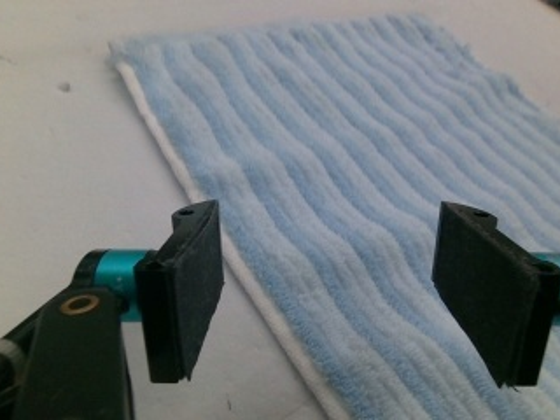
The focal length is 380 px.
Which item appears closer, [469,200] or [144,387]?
[144,387]

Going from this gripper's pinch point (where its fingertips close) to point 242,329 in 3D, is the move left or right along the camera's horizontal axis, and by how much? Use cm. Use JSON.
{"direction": "left", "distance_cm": 2.6}

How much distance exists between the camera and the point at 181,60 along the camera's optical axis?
0.708 feet

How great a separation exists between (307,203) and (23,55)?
0.159 metres

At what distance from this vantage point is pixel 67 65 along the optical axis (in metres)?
0.193

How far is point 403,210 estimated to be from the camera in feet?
0.589

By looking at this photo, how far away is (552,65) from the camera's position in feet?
1.091

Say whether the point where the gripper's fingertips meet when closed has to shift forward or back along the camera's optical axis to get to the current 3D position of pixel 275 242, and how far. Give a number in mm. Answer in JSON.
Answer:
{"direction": "forward", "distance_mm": 40}

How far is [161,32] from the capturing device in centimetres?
23.0

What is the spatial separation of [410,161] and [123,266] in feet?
0.549

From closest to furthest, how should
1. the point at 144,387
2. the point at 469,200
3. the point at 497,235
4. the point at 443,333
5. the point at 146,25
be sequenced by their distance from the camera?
the point at 497,235 → the point at 144,387 → the point at 443,333 → the point at 469,200 → the point at 146,25

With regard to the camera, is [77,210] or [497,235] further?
[77,210]

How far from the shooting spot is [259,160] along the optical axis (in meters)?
0.180

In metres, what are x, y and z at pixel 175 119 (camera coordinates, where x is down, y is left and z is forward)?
(-0.043, 0.050, 0.185)

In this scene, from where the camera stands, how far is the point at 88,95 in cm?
18.3

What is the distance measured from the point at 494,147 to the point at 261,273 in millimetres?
176

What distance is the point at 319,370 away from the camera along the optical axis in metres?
0.125

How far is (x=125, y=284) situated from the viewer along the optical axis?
2.93 inches

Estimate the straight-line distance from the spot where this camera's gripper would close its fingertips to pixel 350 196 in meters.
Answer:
0.069

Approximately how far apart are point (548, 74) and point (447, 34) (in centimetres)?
9.5

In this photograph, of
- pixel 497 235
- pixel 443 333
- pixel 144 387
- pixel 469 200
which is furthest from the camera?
pixel 469 200

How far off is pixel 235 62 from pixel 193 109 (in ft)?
0.176

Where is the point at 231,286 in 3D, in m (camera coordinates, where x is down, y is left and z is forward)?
(0.027, 0.017, 0.137)

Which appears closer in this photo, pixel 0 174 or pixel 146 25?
pixel 0 174

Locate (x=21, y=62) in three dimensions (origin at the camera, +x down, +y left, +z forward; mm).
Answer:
(-72, 125, 188)

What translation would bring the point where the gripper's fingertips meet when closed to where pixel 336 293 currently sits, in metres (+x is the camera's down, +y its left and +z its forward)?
(0.024, -0.008, 0.031)

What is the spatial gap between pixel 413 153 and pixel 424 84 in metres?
0.079
